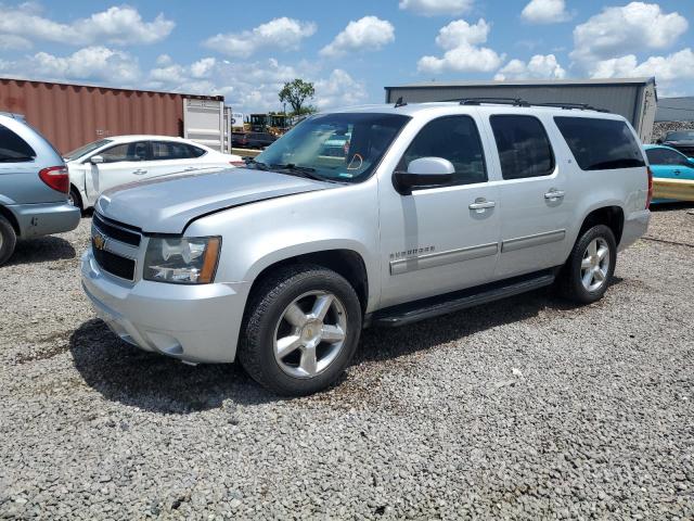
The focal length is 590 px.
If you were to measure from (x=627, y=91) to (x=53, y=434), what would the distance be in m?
35.2

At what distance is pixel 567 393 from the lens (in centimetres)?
385

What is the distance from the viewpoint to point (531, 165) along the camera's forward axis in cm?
483

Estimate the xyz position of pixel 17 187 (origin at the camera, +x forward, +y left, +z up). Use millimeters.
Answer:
(6434, 3587, 798)

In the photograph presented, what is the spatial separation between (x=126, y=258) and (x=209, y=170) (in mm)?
1202

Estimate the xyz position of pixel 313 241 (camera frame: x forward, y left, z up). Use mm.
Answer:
(3479, 195, 112)

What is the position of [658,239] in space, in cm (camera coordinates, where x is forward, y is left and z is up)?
(961, -508, 34)

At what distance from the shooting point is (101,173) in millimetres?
9867

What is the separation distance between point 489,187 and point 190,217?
2298 millimetres

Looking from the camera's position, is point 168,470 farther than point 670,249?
No

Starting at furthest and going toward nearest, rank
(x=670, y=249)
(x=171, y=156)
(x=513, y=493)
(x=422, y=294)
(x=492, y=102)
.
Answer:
1. (x=171, y=156)
2. (x=670, y=249)
3. (x=492, y=102)
4. (x=422, y=294)
5. (x=513, y=493)

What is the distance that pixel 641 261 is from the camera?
7941 millimetres

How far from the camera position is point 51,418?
3299mm

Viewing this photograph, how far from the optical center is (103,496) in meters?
2.65

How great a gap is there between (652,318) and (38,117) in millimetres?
13165

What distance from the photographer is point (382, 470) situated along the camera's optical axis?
9.61 ft

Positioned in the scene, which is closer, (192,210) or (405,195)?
(192,210)

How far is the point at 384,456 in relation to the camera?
3.05 meters

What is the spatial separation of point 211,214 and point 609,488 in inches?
96.6

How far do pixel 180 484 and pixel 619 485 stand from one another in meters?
2.11

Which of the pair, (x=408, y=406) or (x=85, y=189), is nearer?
(x=408, y=406)

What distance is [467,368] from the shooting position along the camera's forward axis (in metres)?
4.17

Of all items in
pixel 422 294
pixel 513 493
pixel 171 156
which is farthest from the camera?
pixel 171 156
